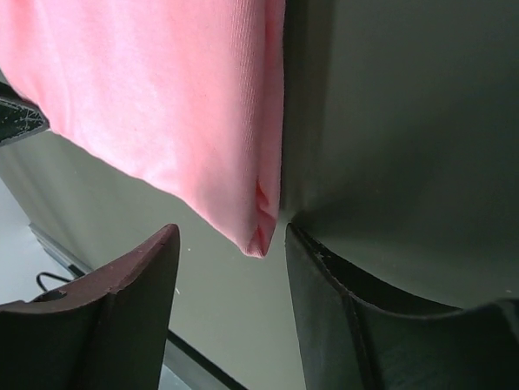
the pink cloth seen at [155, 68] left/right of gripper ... left
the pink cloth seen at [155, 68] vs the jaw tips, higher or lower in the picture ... higher
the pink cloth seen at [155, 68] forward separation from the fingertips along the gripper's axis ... 0.04 m
